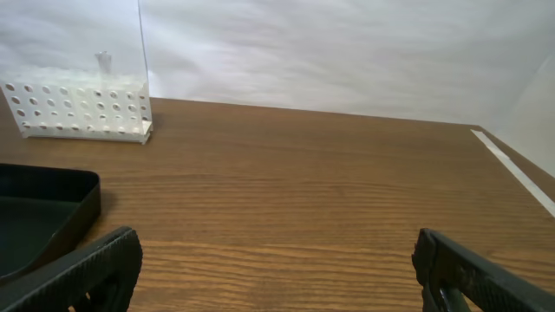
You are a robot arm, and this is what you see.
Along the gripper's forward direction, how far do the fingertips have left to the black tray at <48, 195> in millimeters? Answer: 159mm.
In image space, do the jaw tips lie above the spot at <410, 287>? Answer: Yes.
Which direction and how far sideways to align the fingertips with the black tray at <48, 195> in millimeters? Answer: 272mm left.
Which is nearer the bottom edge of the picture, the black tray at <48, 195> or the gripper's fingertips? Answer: The gripper's fingertips.
